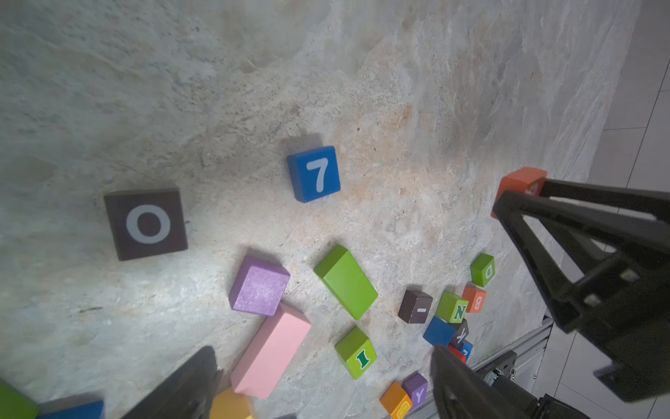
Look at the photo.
How far is the yellow block seen at [231, 406] from the end of the gripper fingers?
[A] 11 cm [B] 7 cm
[A] 11 cm
Give the distance from the end effector fingertips to the pink block seen at [259, 370].
[A] 18 cm [B] 36 cm [C] 9 cm
[C] 9 cm
remaining TCP advance to the green block seen at [338, 269]?
[A] 8 cm [B] 4 cm [C] 1 cm [D] 2 cm
[A] 8 cm
